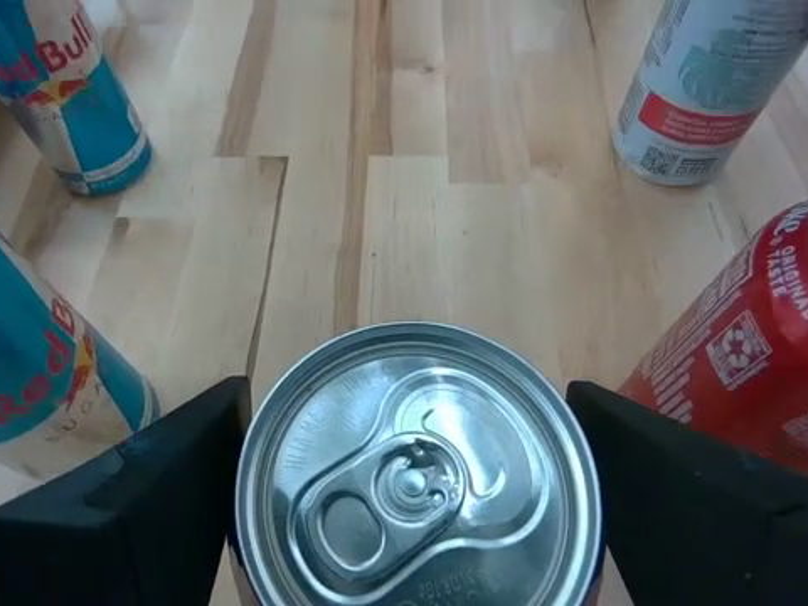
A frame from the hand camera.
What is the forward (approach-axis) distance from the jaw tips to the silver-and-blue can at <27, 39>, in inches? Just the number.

5.7

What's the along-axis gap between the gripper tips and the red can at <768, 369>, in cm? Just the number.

1.2

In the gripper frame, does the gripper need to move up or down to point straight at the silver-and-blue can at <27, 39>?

up

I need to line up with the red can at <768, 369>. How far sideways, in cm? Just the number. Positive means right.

8.1

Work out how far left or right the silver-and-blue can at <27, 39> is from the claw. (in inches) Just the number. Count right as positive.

-5.7

